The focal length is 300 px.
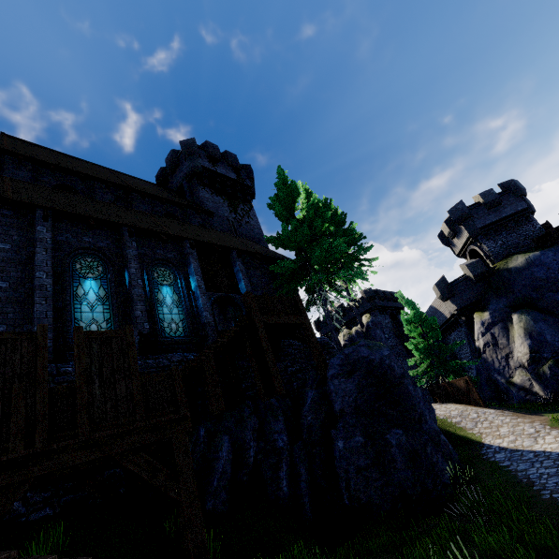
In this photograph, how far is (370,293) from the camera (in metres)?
43.8

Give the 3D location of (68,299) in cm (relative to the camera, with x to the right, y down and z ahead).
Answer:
(-736, 69, 1042)

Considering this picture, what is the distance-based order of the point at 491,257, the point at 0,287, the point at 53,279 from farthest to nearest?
1. the point at 491,257
2. the point at 53,279
3. the point at 0,287

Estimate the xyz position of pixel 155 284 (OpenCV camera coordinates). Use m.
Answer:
(-5.47, 0.21, 13.24)

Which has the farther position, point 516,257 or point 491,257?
point 491,257

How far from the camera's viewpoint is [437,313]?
34625mm

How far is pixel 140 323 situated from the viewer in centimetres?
1124

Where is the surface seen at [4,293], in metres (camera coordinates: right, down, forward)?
(-8.56, 0.44, 9.25)

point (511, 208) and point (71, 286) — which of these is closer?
point (71, 286)

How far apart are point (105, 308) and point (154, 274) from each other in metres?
2.80

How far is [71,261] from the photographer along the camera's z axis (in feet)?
37.0

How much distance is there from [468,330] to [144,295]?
28.5 m

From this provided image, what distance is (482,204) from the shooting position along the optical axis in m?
29.4

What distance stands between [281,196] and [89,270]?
11.1 meters

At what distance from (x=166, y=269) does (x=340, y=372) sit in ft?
29.8

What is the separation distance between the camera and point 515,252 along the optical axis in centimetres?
2752

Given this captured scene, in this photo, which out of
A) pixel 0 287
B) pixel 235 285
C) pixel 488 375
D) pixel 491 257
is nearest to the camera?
pixel 0 287

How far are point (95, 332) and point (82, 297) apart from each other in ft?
17.9

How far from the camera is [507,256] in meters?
26.8

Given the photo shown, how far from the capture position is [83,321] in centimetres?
1042

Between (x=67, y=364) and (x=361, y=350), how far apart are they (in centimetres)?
1056

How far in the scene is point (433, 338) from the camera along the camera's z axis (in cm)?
2598

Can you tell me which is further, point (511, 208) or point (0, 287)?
point (511, 208)
